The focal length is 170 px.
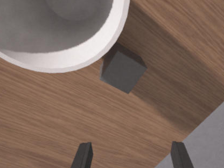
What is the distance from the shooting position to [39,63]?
112mm

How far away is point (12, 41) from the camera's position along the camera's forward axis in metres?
0.115

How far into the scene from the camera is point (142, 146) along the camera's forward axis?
286 mm

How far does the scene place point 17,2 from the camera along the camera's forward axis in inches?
5.41

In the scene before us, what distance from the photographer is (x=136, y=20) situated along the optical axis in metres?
0.194

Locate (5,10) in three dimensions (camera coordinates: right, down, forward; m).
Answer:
(-0.069, -0.048, 0.124)

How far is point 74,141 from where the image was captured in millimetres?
273

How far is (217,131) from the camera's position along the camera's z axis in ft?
4.132

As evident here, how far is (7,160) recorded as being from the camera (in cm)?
28.4

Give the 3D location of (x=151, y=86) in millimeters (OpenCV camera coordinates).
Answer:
(55, 4, 234)

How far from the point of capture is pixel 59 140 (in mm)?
271

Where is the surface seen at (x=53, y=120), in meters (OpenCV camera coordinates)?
(-0.080, 0.051, 0.253)
